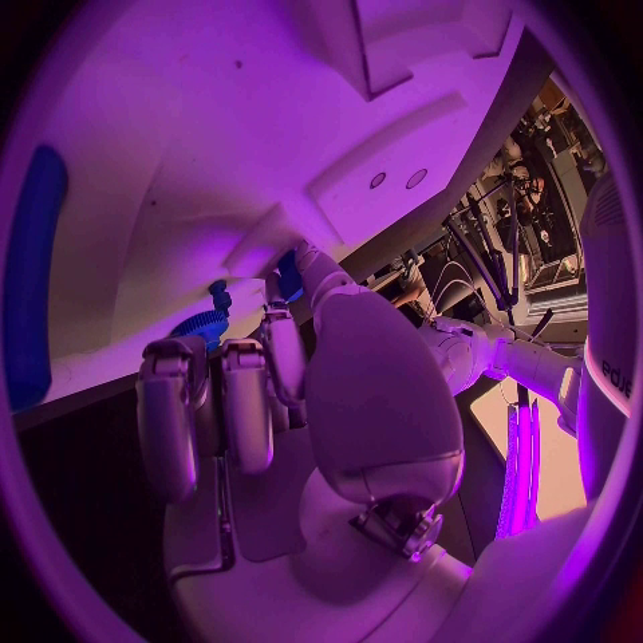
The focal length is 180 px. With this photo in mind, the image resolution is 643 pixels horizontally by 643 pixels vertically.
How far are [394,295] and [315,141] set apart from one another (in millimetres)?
1938

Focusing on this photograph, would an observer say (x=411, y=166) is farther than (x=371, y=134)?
Yes

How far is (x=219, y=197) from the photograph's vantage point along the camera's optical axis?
0.063 m

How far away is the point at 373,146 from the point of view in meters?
0.077

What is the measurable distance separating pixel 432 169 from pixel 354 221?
0.081m

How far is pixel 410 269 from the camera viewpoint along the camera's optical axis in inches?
52.77

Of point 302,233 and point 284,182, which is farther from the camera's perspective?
point 302,233

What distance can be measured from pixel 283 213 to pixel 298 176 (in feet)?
0.063

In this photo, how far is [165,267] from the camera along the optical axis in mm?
73

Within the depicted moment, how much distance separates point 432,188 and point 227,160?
0.662ft

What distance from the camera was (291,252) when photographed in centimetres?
12.5

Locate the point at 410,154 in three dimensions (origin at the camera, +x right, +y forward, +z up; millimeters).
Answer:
(60, 87, 85)

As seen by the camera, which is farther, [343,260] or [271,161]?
[343,260]

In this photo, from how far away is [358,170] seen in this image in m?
0.085

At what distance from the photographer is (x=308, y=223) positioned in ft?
0.396

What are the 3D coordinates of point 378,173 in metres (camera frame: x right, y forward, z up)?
(0.038, 0.093, 0.073)

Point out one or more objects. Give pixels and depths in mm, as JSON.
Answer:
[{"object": "blue gear", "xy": [202, 328], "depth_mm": 140}]

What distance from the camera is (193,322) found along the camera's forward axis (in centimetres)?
13.5
